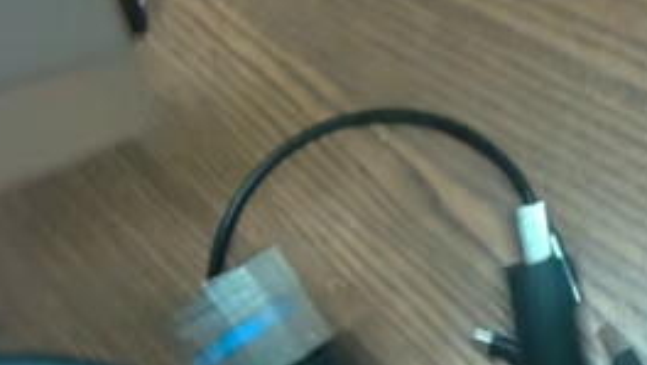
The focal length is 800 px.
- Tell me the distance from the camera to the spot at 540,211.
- 30.7cm.
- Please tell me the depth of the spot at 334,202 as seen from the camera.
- 33.7cm.
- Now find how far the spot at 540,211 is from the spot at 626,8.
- 10.0cm.
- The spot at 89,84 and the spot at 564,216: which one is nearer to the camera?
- The spot at 89,84.
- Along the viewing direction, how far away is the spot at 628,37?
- 32.2cm.
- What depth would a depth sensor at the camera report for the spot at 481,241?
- 31.1cm.
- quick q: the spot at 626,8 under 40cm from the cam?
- Yes.
